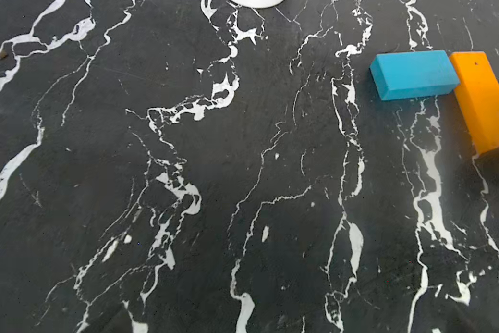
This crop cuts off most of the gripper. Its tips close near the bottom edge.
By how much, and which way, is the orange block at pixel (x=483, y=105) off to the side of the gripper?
Right: 0.142m
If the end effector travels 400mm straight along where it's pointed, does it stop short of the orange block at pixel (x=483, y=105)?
No
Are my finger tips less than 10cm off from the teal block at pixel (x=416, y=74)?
No
